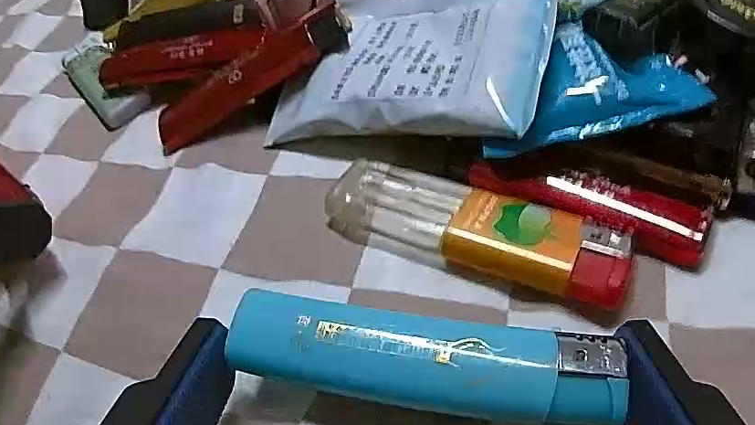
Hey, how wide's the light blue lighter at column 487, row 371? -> Roughly 1.8 cm
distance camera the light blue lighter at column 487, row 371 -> Roughly 9.9 cm
